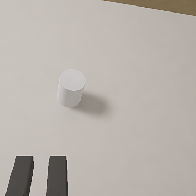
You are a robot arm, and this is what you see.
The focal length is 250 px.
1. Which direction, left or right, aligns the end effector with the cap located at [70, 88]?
right
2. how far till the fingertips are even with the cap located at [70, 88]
4.5 in
